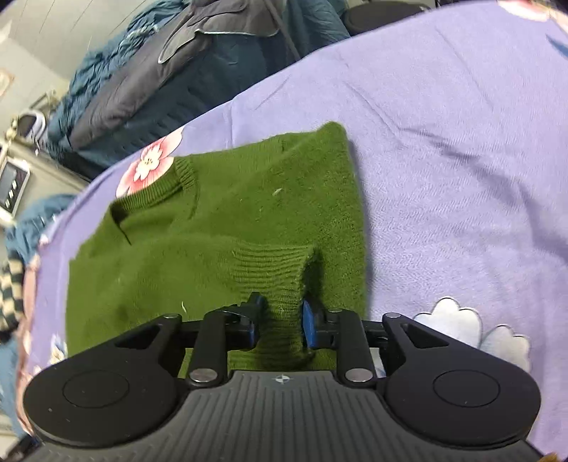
Is pixel (x=294, y=94) out past 40 cm from the camera? Answer yes or no.
No
Next, the distance between pixel (x=246, y=233) and pixel (x=294, y=94). Tell me briefly.
Straight line: 15.3 cm.
Need depth of pixel (x=297, y=360) from the camera. Tell me briefly.
About 11.7 cm.
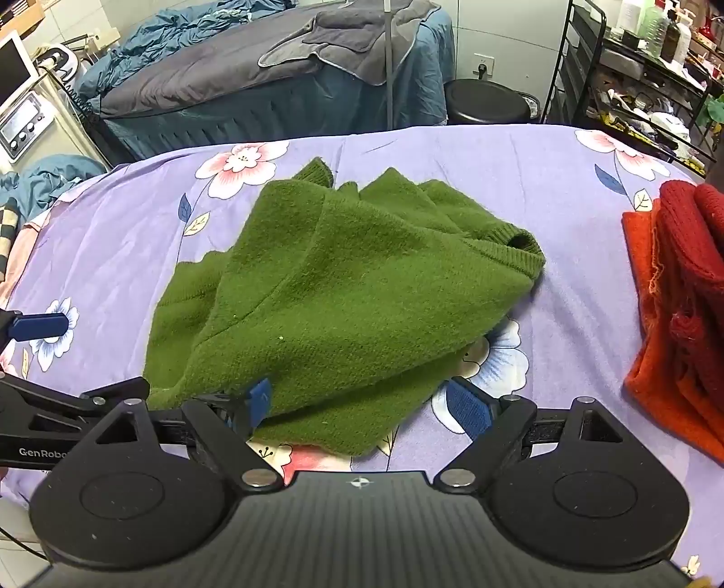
Is pixel (x=526, y=367) out past 10 cm from the camera? Answer yes or no.
Yes
Next, the distance between pixel (x=116, y=368) and pixel (x=589, y=307). Tell me briefly.
Straight line: 56.6 cm.
Need depth of pixel (x=589, y=307) from the camera. Tell me briefly.
About 27.1 cm.
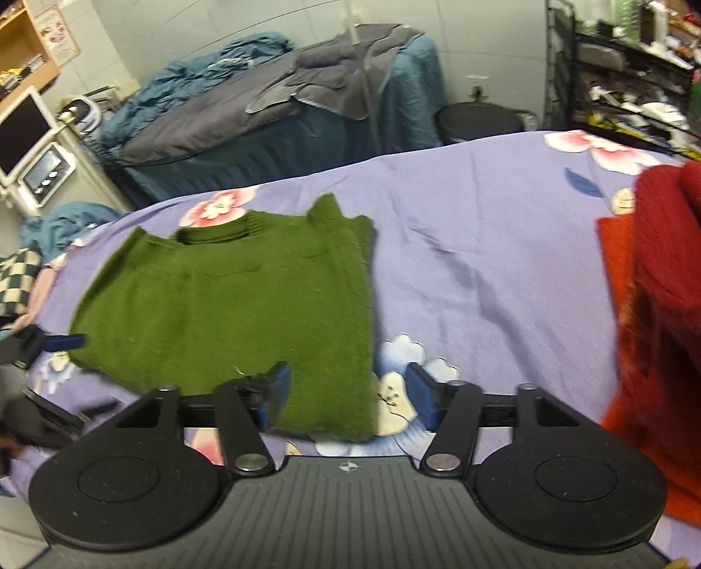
Is pixel (x=205, y=362) out past 16 cm from the camera? Answer yes or no.
Yes
Next, the distance between pixel (x=605, y=206) and pixel (x=412, y=200). Tell me briefly.
Straight line: 20.8 cm.
Need depth of pixel (x=159, y=100) from the camera. Tell me briefly.
About 106.6 cm.
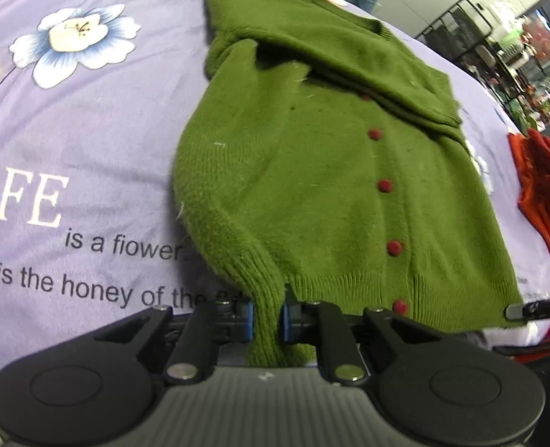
Is pixel (x=484, y=169) out past 30 cm from the camera? Answer yes or no.
Yes
Next, the distance between pixel (x=134, y=110) and pixel (x=49, y=336). Tell me briefly.
Straight line: 18.8 cm.
Need depth of pixel (x=94, y=153) from the camera. Tell me briefly.
About 18.1 cm.
